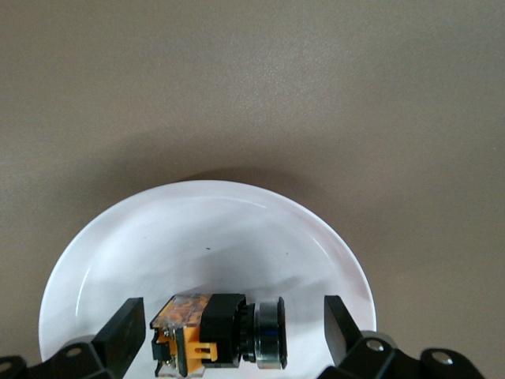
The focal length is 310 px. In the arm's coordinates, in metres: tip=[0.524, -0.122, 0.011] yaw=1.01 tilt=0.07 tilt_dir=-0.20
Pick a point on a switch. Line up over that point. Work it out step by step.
Switch: pixel (221, 331)
Going straight down, the gripper lands at: (234, 301)
Error right in the image ≈ -0.005 m
Error up in the image ≈ -0.007 m
Image right, in the arm's axes = (cos(yaw), sin(yaw)) = (cos(1.01), sin(1.01)) = (0.532, 0.847)
Image up, in the arm's axes = (-sin(yaw), cos(yaw)) = (-0.847, 0.532)
Move = error right · image right + error up · image up = -0.005 · (0.532, 0.847) + (-0.007) · (-0.847, 0.532) = (0.003, -0.008) m
Target = tip + move = (0.524, -0.122) + (0.003, -0.008) = (0.527, -0.130) m
Length of the move = √(0.003² + (-0.008)²) = 0.009 m
Lined up before the move (within 0.02 m)? 0.009 < 0.02, so yes
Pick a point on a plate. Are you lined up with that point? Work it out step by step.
Plate: pixel (205, 236)
Going straight down, the gripper lands at: (234, 301)
Error right in the image ≈ -0.016 m
Error up in the image ≈ 0.031 m
Image right, in the arm's axes = (cos(yaw), sin(yaw)) = (cos(1.01), sin(1.01)) = (0.532, 0.847)
Image up, in the arm's axes = (-sin(yaw), cos(yaw)) = (-0.847, 0.532)
Move = error right · image right + error up · image up = -0.016 · (0.532, 0.847) + 0.031 · (-0.847, 0.532) = (-0.035, 0.003) m
Target = tip + move = (0.524, -0.122) + (-0.035, 0.003) = (0.489, -0.119) m
Length of the move = √((-0.035)² + 0.003²) = 0.035 m
Lined up (within 0.02 m)? 0.035 ≥ 0.02, so no
